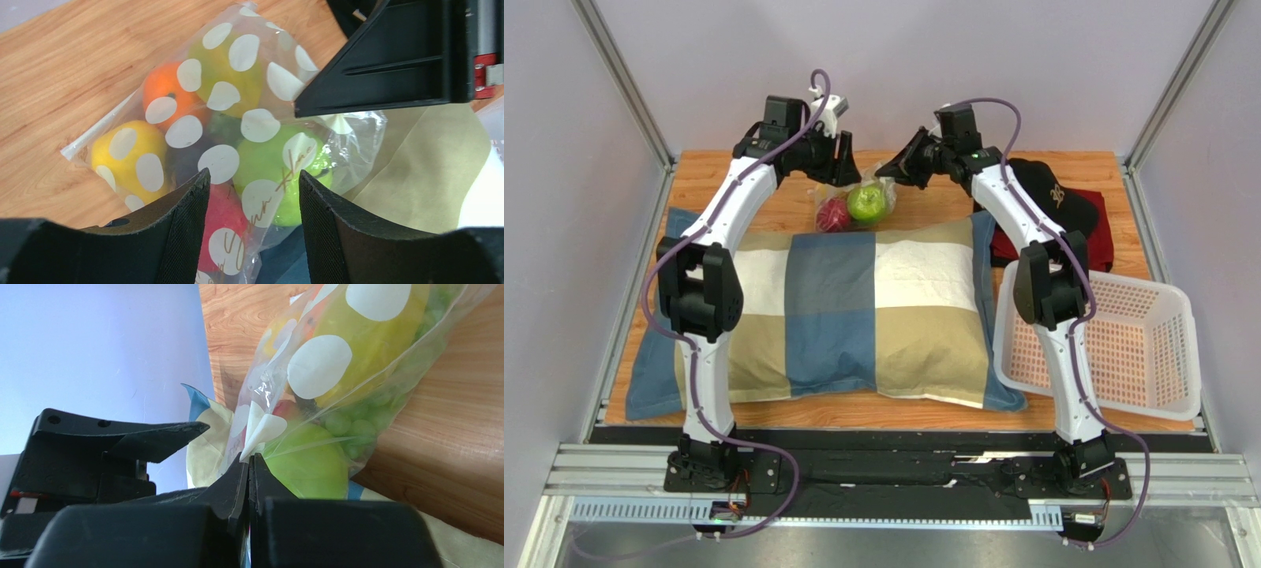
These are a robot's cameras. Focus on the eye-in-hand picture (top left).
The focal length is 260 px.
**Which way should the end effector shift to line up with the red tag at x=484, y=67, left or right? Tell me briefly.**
My answer: right.

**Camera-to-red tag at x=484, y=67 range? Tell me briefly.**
That's 11.5 centimetres.

